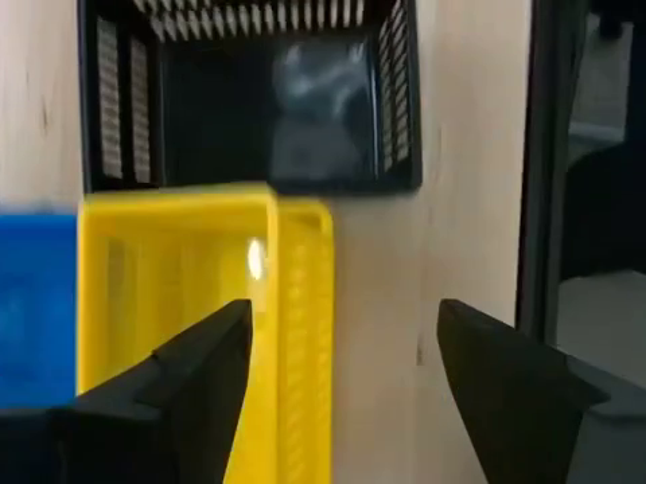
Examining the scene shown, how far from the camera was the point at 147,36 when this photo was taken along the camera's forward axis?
246mm

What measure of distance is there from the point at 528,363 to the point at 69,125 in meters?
0.290

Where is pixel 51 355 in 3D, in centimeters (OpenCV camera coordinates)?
(-17.3, 7.2, 27.0)

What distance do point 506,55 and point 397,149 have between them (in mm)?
99

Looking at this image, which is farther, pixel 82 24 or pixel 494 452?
pixel 82 24

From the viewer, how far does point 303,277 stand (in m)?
0.212

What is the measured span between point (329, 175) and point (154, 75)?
120mm

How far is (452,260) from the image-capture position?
0.259m

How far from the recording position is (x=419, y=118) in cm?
20.0

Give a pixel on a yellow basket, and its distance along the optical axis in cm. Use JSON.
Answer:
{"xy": [190, 309], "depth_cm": 24.7}

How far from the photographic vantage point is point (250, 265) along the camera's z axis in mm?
241

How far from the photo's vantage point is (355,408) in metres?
0.263

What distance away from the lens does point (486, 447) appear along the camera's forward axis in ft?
0.274

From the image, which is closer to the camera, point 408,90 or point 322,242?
point 408,90

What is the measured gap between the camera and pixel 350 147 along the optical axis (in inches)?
10.05

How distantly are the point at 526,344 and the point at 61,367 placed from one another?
0.285 meters

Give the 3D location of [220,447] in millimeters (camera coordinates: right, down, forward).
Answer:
(-19, 38, 79)

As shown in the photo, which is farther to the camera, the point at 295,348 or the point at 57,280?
the point at 57,280
